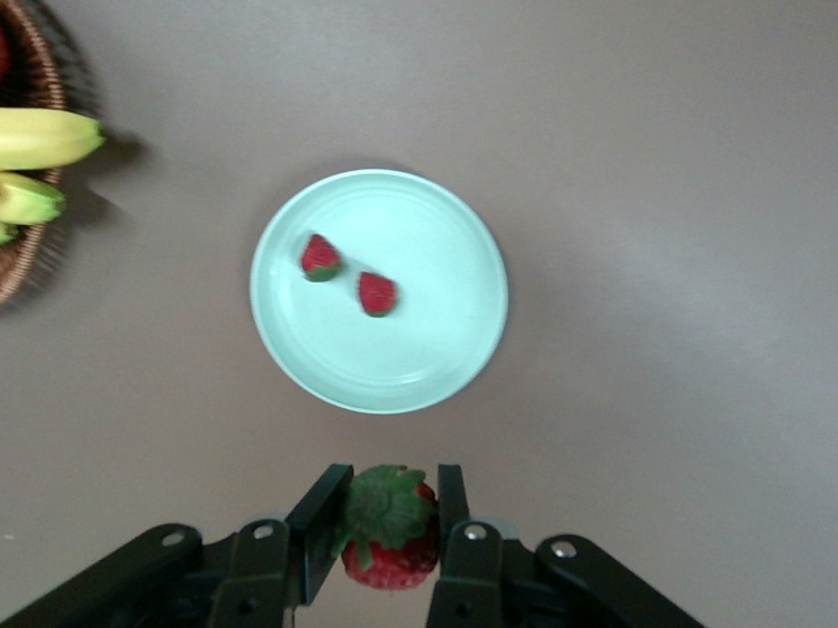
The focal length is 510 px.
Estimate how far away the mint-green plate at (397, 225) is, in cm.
39.7
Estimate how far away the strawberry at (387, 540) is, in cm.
12.8
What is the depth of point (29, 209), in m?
0.346
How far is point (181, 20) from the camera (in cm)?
35.9
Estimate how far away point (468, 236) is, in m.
0.393
